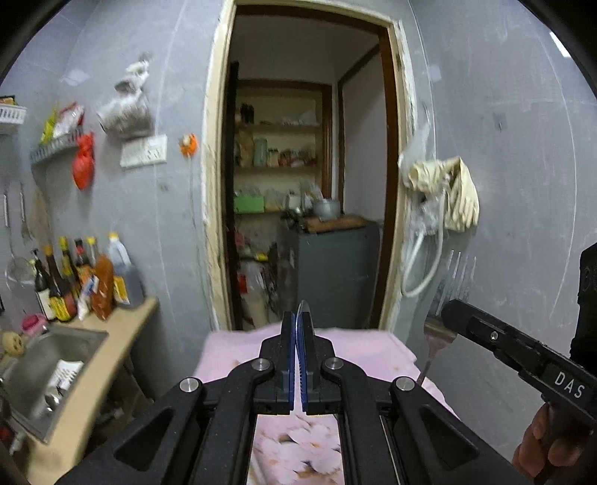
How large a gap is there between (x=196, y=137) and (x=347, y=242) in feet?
2.94

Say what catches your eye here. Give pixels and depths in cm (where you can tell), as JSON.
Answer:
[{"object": "fork", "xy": [453, 278]}, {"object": "pink cloth", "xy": [355, 345], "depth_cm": 52.6}, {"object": "spoon", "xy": [303, 307]}]

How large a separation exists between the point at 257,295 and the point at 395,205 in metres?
1.20

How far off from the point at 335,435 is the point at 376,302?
2.715 feet

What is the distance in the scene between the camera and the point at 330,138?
1.78 metres

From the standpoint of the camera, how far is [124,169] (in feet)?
1.83

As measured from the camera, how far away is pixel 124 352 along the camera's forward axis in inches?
17.07

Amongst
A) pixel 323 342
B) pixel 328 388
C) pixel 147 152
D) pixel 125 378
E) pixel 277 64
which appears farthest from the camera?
pixel 277 64

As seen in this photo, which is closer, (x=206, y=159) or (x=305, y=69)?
(x=206, y=159)

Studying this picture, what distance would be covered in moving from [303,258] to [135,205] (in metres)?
0.81

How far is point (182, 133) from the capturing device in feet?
1.88

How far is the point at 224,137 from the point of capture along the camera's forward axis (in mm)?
723

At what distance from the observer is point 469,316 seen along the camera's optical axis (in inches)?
4.34

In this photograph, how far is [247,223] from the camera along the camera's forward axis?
2.04 metres

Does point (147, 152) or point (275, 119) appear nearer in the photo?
point (147, 152)

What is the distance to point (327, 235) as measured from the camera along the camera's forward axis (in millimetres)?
1166

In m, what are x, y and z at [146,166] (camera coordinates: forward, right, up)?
(0.575, -0.474, 0.297)

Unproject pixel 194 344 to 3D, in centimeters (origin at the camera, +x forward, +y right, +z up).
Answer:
(80.5, -39.5, -33.3)
